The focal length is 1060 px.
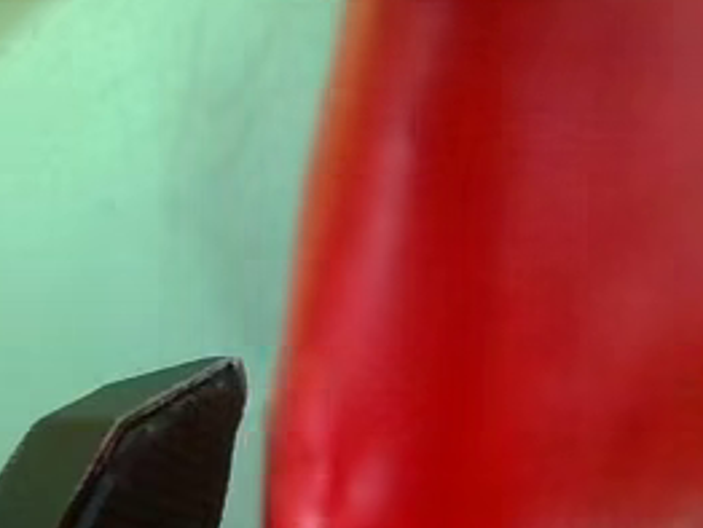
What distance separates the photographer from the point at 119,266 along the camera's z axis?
12.9cm

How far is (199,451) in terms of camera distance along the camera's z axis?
0.088 metres

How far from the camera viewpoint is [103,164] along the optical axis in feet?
0.427

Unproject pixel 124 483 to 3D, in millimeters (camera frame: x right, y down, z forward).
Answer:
(-15, 15, 75)

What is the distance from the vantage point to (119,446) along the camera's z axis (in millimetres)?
77

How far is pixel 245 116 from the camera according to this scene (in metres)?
0.125

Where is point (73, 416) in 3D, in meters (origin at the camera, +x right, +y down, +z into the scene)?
(-0.020, 0.011, 0.081)

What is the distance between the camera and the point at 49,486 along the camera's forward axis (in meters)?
0.073

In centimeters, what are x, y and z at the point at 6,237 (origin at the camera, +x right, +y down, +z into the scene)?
(-4.1, -0.3, 13.4)

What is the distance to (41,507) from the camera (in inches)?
2.79

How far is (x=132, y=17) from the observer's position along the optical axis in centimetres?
13.0

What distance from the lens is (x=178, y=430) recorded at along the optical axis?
85mm
